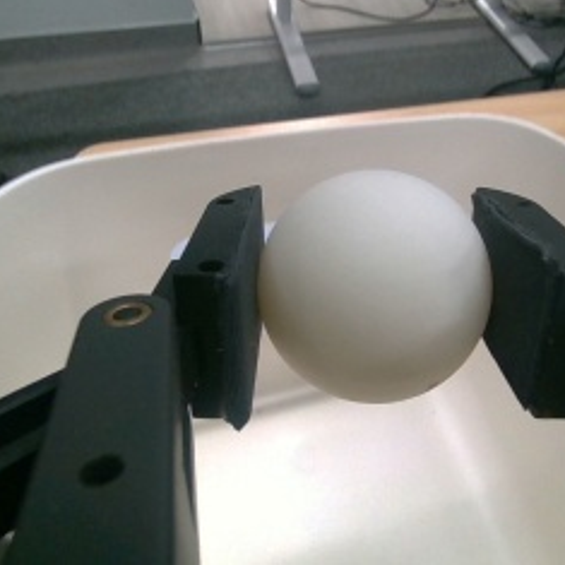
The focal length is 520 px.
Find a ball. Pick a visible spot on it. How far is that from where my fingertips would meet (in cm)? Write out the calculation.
Where the fingertips would meet: pixel (356, 253), depth ≈ 10.8 cm
Ball: pixel (373, 292), depth ≈ 9.5 cm
Forward = object depth - fingertip depth = 9.5 - 10.8 = -1.3 cm
Right of the fingertips ≈ 0.3 cm
Down from the fingertips ≈ 0.7 cm
Total distance = √(forward² + right² + down²) = √((-1.3)² + 0.3² + 0.7²) = 1.5 cm
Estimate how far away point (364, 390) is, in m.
0.099
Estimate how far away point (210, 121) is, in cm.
143.4
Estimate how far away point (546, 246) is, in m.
0.088
